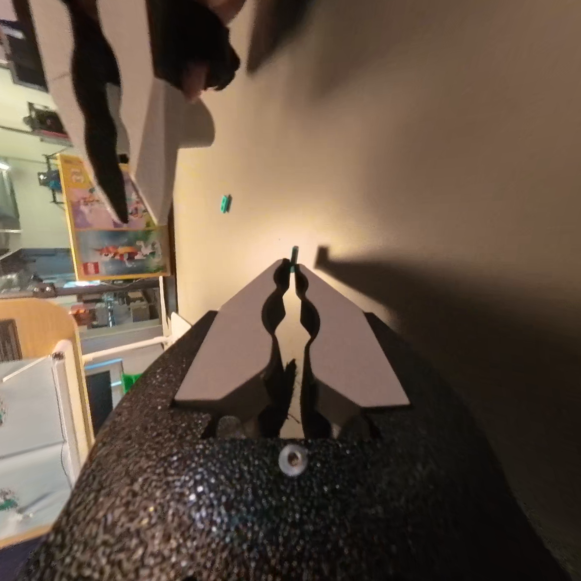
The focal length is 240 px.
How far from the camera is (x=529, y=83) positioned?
73 mm

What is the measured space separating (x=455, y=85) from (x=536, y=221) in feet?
0.184

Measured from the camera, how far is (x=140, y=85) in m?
0.106

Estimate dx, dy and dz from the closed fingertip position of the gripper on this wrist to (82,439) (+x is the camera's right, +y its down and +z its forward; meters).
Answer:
(-0.300, 0.231, 0.200)

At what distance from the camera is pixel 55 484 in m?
0.349

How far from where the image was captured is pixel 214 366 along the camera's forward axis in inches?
2.90

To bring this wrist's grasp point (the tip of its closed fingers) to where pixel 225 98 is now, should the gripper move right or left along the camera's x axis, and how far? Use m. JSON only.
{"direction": "left", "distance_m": 0.061}

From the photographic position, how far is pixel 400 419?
61 mm

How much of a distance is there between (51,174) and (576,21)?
653.8 cm

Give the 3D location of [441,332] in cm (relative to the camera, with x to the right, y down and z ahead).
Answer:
(6.2, 1.7, 10.0)

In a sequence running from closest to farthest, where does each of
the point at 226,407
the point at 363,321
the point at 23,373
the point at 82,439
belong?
the point at 226,407 < the point at 363,321 < the point at 23,373 < the point at 82,439

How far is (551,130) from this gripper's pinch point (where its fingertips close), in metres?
0.115

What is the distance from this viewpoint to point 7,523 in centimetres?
33.5

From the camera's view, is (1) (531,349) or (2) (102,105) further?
(2) (102,105)

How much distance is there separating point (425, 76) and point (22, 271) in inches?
268.99

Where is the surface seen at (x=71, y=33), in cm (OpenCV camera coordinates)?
(-9.8, -11.5, 10.9)

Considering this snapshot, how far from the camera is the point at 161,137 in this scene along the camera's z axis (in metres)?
0.115

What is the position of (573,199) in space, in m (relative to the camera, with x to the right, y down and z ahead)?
(0.080, -0.026, 0.069)

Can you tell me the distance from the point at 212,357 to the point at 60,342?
1.291 ft

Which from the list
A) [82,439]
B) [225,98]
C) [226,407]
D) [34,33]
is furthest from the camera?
[82,439]

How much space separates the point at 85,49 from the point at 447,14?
0.156 meters

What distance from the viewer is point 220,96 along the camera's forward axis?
0.236m

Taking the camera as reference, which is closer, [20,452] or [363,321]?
[363,321]

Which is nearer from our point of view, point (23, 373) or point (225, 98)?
point (225, 98)

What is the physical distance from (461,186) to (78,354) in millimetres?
468

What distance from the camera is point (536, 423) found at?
7.9cm

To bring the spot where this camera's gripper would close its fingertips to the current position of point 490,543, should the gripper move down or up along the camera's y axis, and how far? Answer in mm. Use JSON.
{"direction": "down", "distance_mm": 57}
